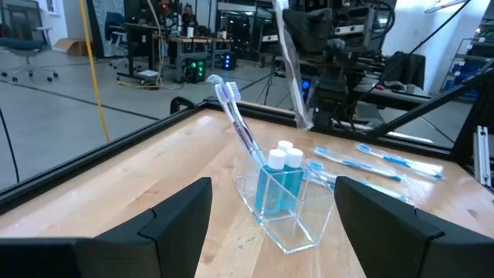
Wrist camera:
How close are the fingertips to the white cap at pixel 276,158, distance-wise (centimeters)? ~22.8 cm
